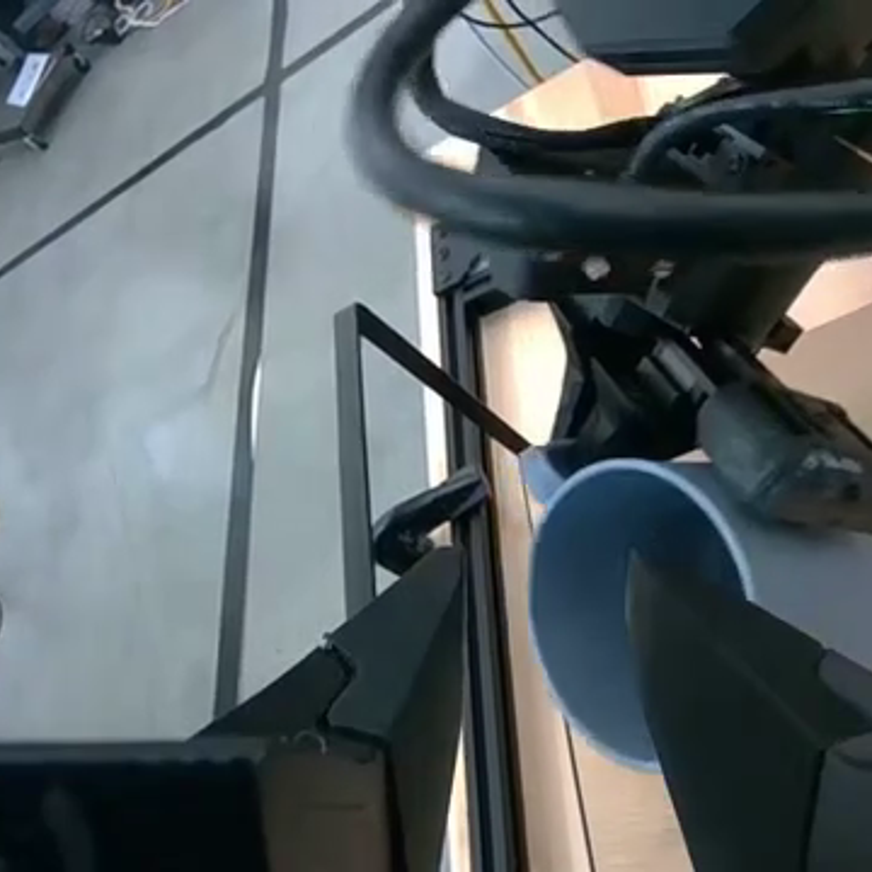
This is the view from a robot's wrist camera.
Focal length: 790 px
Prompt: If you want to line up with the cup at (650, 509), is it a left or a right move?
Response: right

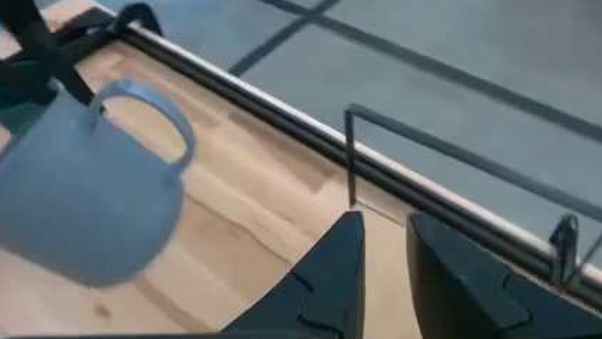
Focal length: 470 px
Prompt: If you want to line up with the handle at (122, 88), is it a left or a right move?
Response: left

